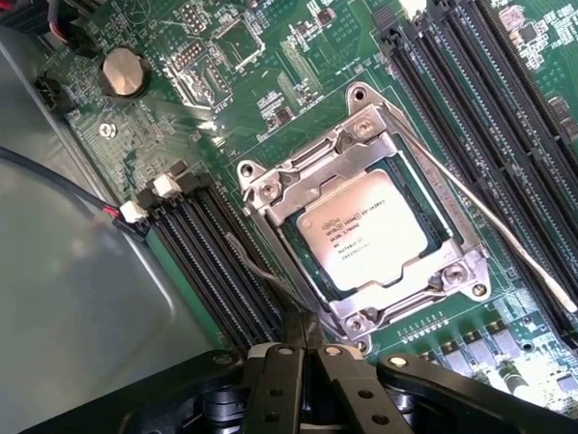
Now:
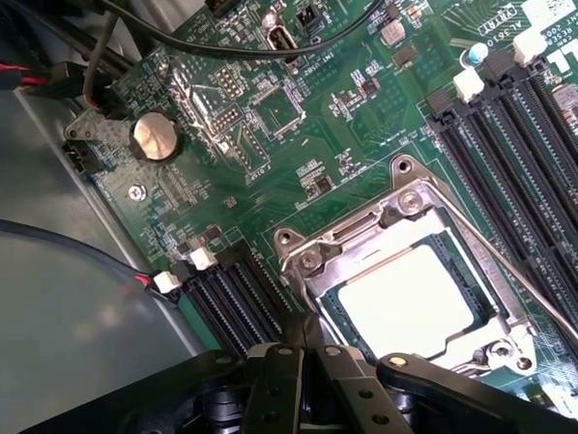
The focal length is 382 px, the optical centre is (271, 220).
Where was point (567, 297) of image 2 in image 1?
[519, 221]
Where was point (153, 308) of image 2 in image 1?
[121, 242]
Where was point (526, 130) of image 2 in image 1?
[473, 51]
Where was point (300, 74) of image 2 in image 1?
[259, 7]
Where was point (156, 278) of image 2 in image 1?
[122, 208]
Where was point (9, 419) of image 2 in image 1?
out of view
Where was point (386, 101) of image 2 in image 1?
[340, 29]
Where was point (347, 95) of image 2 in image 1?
[304, 25]
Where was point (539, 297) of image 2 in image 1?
[491, 219]
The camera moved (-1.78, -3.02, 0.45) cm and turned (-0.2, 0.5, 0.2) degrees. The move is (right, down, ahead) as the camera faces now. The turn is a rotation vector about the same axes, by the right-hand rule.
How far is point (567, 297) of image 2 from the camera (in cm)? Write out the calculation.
Match in image 1: (519, 221)
Lens distortion: small
With the camera's turn undone = (519, 221) rotated by (0.2, -0.5, -0.2) degrees = (514, 219)
Shift in y = 219 − 297 = -78 px
Pixels from centre = 219 − 220 = -1 px
Depth = (focal length × move down − pixels from centre × move ahead) ÷ shift = (382 × (-3.02) − (-1) × 0.45) ÷ (-78) = (-1153.64 − (-0.45)) ÷ (-78) = -1153.19 ÷ (-78) = 14.8 cm
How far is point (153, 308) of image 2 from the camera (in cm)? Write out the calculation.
Match in image 1: (121, 242)
Lens distortion: small
With the camera's turn undone = (121, 242) rotated by (0.2, -0.5, -0.2) degrees = (117, 241)
Shift in y = 241 − 308 = -67 px
Pixels from centre = 241 − 220 = 21 px
Depth = (focal length × move down − pixels from centre × move ahead) ÷ shift = (382 × (-3.02) − 21 × 0.45) ÷ (-67) = (-1153.64 − 9.45) ÷ (-67) = -1163.09 ÷ (-67) = 17.4 cm
